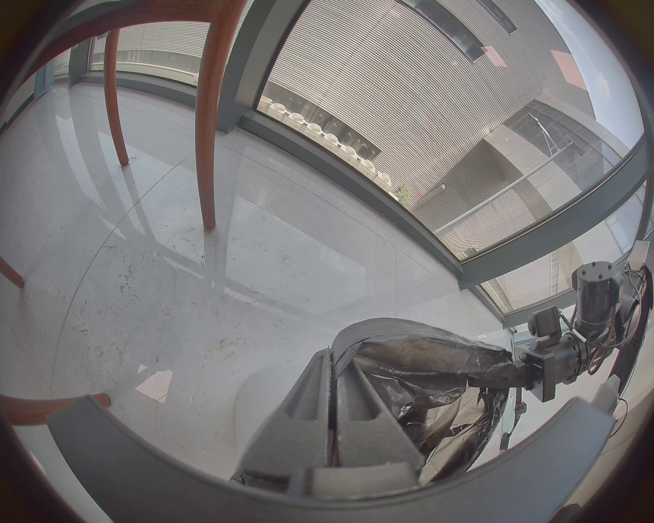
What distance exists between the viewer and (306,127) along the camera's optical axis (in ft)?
1.69

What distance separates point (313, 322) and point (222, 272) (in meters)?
0.21

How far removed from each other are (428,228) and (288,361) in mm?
805

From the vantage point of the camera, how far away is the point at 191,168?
33.3cm

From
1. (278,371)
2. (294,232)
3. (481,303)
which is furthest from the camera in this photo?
(481,303)

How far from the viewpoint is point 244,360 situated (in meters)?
0.28

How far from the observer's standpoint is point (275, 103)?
0.45 meters

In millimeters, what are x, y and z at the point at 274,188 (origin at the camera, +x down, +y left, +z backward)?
(-203, 143, -451)

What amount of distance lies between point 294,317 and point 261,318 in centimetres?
6.8

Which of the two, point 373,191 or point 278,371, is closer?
point 278,371

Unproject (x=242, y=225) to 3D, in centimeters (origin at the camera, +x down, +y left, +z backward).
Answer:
(-8.3, 18.7, -36.4)

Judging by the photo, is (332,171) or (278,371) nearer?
(278,371)

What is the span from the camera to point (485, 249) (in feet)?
2.66

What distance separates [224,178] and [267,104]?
0.33 m

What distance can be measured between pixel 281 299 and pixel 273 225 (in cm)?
17.7

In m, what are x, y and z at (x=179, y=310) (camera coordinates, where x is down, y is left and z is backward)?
(0.083, 0.254, -0.246)

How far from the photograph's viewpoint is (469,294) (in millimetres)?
955

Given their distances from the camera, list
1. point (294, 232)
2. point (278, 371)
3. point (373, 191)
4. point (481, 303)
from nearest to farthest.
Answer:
point (278, 371), point (294, 232), point (373, 191), point (481, 303)

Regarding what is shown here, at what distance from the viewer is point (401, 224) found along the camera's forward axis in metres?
0.69

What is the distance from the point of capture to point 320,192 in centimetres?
54.4

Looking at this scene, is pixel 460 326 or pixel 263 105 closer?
pixel 263 105

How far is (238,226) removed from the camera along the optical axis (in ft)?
1.18

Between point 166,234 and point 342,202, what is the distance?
0.51 metres
